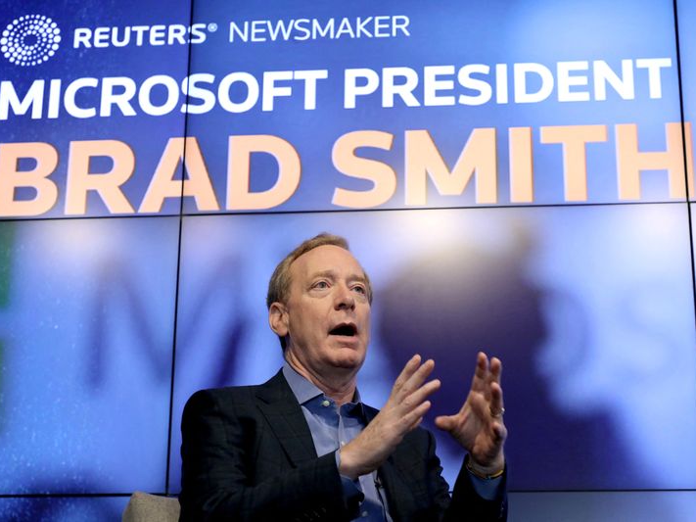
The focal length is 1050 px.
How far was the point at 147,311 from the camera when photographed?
3354 millimetres

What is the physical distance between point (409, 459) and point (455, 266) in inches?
37.1

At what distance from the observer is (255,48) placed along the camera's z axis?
11.8ft

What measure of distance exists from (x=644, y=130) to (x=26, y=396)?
6.99ft

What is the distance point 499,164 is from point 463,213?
199 millimetres

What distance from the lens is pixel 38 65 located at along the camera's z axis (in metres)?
3.67

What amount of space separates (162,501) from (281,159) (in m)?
1.35

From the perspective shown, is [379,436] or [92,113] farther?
[92,113]

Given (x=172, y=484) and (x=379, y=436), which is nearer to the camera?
(x=379, y=436)

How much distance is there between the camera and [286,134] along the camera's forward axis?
3487 mm

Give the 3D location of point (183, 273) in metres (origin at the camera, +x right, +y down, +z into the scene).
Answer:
(-0.53, 0.04, 3.38)

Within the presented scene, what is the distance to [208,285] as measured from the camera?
336cm

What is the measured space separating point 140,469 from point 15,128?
125 cm

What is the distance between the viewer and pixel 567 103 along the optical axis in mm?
3438

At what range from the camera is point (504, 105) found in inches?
136

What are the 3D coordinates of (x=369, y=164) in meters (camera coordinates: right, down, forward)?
(0.07, -0.32, 3.43)

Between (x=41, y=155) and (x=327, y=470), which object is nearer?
(x=327, y=470)

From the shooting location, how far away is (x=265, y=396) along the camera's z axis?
2.46 metres

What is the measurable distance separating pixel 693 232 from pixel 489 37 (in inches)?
36.6

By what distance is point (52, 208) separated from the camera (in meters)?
3.49

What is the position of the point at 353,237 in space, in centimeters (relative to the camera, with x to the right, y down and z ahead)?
(2, -7, 336)
